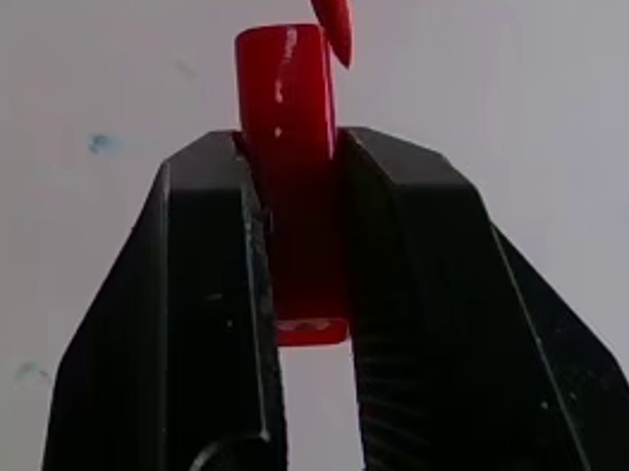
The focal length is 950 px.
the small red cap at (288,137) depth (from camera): 9.6 cm.
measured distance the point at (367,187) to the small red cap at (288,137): 1.3 cm.
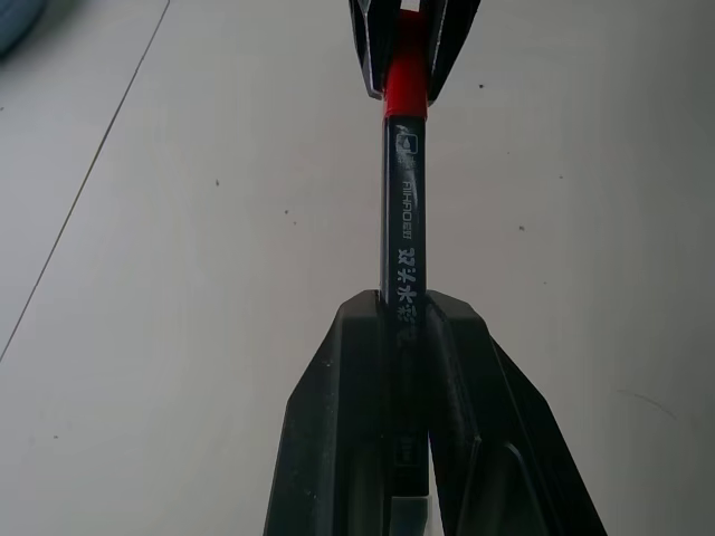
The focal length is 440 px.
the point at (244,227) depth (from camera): 18.1 cm.
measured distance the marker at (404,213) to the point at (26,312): 18.6 cm.
